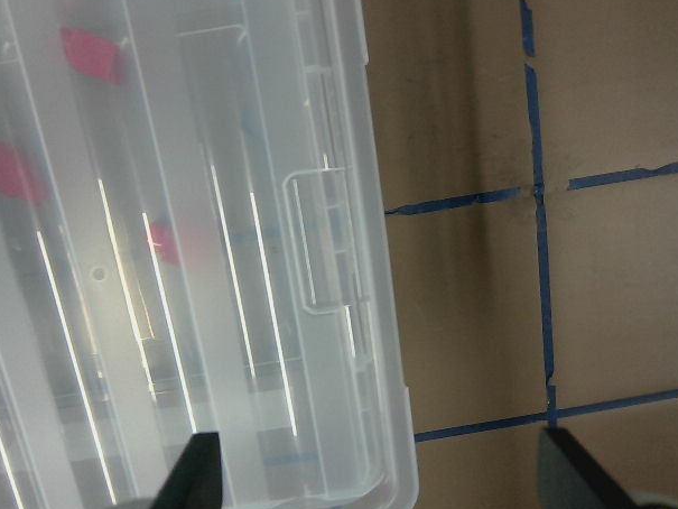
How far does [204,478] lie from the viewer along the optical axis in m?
0.13

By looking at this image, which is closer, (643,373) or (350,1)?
(350,1)

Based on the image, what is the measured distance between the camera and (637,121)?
473 millimetres

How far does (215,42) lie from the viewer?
11.82 inches

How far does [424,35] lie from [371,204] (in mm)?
216

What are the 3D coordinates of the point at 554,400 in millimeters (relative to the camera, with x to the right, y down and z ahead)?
(223, 152, 537)

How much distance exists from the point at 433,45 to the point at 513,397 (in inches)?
13.94

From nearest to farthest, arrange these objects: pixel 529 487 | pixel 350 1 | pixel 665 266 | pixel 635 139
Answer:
1. pixel 350 1
2. pixel 635 139
3. pixel 665 266
4. pixel 529 487

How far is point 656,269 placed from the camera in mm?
508

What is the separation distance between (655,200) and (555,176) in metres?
0.10

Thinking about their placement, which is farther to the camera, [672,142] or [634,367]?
[634,367]

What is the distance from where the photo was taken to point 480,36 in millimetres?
449

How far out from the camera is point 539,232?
0.49m

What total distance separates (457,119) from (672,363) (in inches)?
13.49

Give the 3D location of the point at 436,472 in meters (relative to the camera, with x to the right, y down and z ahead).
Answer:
(0.103, 0.231, 0.549)

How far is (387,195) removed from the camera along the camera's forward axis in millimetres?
478

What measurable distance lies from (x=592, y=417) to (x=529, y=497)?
11.1 centimetres

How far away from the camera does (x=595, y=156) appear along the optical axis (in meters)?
0.48

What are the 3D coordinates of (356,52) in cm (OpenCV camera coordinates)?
(1.0, -11.4, 29.0)

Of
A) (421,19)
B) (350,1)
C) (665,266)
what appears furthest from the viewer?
(665,266)

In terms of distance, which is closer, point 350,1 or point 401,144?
point 350,1

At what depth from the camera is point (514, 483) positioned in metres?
0.56

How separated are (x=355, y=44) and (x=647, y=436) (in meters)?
0.52
